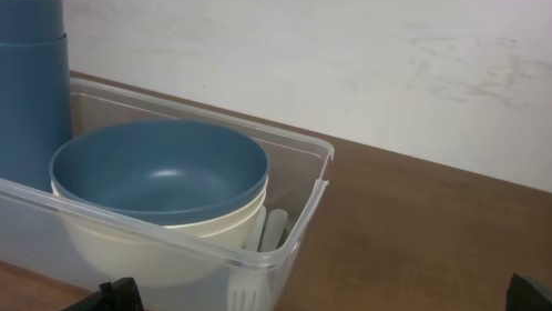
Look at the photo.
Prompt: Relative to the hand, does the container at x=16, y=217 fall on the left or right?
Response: Left.

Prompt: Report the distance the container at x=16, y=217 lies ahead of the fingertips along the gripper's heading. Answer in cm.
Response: 13.9 centimetres.

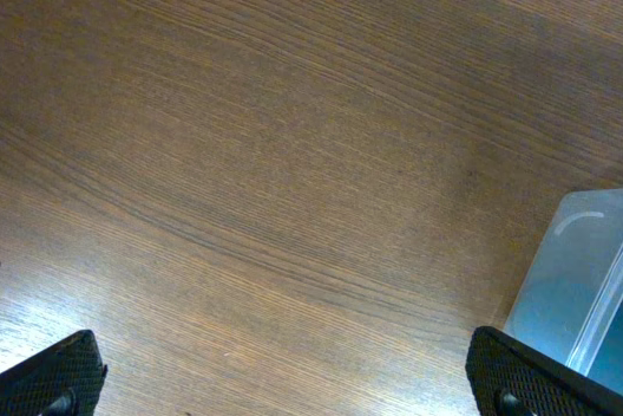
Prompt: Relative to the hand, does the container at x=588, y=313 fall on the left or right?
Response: Right.

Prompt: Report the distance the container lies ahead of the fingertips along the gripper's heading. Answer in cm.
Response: 9.2 centimetres.

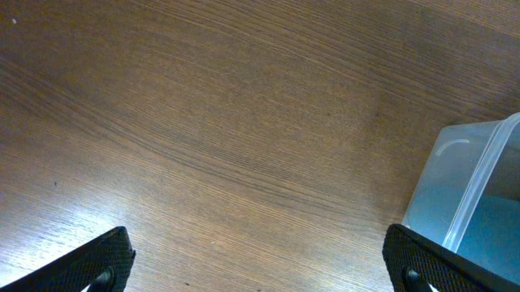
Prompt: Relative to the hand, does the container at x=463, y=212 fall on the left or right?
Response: Right.

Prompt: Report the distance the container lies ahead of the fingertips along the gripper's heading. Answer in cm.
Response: 8.7 centimetres.

